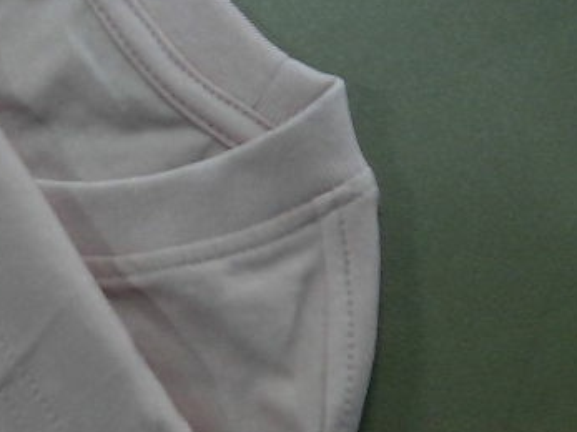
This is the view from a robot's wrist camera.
Question: I need the actual distance from point (451, 364) to point (236, 368), not the on-screen one. No need to be exact.
Answer: around 43 mm

Question: In this image, is point (451, 364) over 200 mm away from the camera?
Answer: nope

Question: For this image, is point (393, 24) less than 81 mm away from the camera?
Answer: nope

Question: Tell me the distance from the viewpoint to point (236, 368). No need to be exact.
Answer: around 157 mm

Question: How far away does point (172, 85) sit from the point where this was shot? No need to be exact.
Answer: around 163 mm

Question: Tell me the distance from the camera to point (165, 40). No need to be exact.
Answer: around 164 mm

Question: Checking: how far is point (428, 175) from point (172, 85)? No need to be exact.
Answer: around 57 mm

Question: What is the depth value of point (428, 175)? No need to be exact.
Answer: around 162 mm

